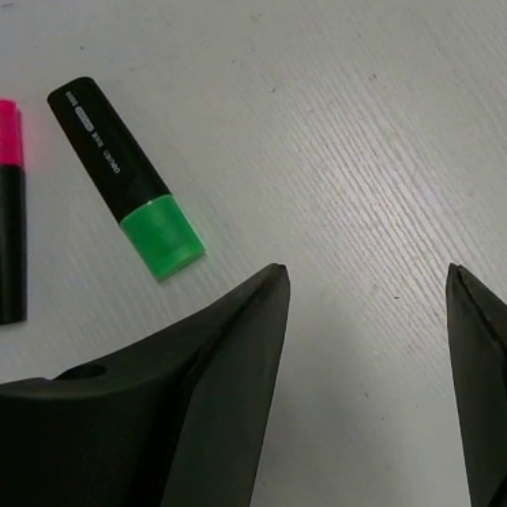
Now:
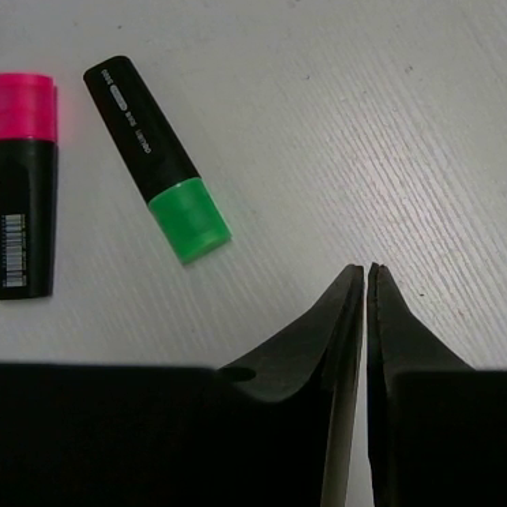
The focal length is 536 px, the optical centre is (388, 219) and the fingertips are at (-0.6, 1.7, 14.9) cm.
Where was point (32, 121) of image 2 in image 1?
out of view
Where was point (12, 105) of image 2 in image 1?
out of view
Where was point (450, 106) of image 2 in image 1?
[415, 112]
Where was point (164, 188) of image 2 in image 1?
[135, 207]
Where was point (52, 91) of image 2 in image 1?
[16, 116]
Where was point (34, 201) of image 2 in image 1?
[3, 226]
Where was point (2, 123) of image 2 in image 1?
out of view
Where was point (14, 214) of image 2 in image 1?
out of view
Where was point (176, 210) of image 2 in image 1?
[148, 227]
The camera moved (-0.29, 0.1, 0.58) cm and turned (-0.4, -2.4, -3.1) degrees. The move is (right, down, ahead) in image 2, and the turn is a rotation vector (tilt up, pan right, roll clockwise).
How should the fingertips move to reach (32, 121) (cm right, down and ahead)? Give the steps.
Match in image 1: out of view, so can't triangulate
Depth ≈ 24.4 cm
Right of the camera ≈ -16.5 cm
Down from the camera ≈ -4.5 cm
From the fingertips = (right, down, depth) − fingertips = (-16.5, -4.5, 24.4) − (-0.6, 1.7, 14.9) = (-15.9, -6.2, 9.5) cm
Between the fingers? no
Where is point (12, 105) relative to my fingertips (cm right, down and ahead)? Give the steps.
Match in image 1: out of view, so can't triangulate
Depth ≈ 24.2 cm
Right of the camera ≈ -17.2 cm
Down from the camera ≈ -5.2 cm
From the fingertips = (right, down, depth) − fingertips = (-17.2, -5.2, 24.2) − (-0.6, 1.7, 14.9) = (-16.6, -6.9, 9.3) cm
Between the fingers? no
